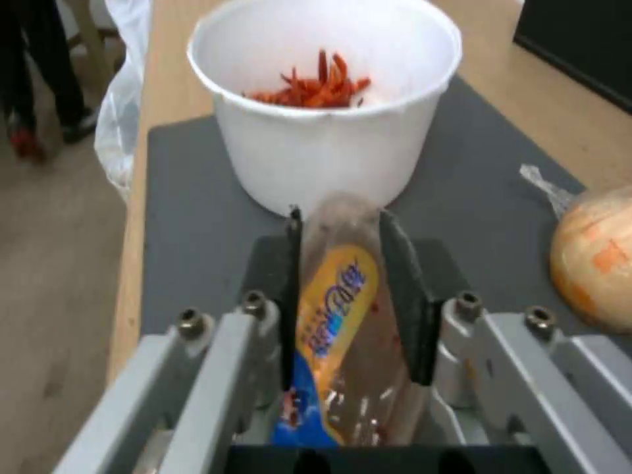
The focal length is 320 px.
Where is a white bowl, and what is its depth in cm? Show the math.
Position in the image: (330, 144)
Edge pixels: (214, 108), (436, 108)
Span in the image = 436 - 214 = 222 px
Real span ≈ 17.2 cm
Depth = focal length * real span / span in the image = 320 * 17.2 / 222 = 24.8 cm
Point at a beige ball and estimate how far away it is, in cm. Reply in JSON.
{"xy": [592, 263], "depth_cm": 21.2}
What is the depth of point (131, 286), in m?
0.252
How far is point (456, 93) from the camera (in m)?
0.396
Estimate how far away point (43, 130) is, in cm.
175.2
